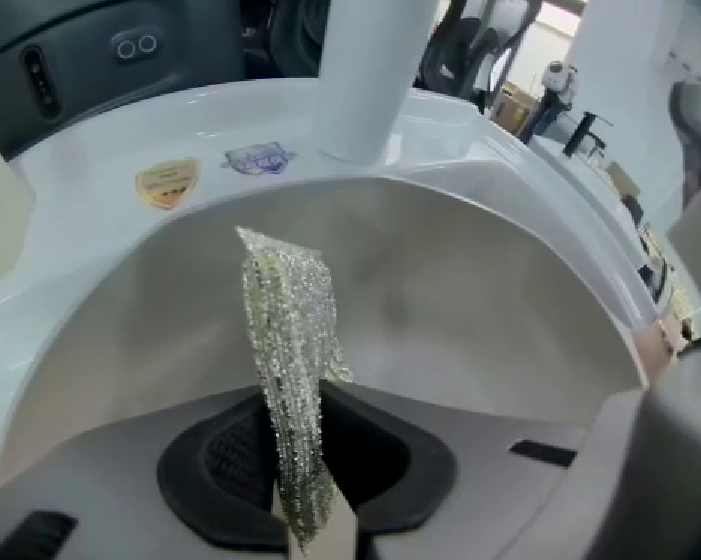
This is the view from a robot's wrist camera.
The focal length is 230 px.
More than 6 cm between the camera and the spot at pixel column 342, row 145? Yes.
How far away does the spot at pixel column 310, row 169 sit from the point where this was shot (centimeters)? 12.4 cm or so.
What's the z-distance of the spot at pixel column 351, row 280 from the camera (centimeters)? 15.4 cm or so.
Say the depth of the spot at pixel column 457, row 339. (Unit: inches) Somewhere near 6.7 in.
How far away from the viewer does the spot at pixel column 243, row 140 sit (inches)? Roughly 4.7 in.
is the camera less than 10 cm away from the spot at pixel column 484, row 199 No.
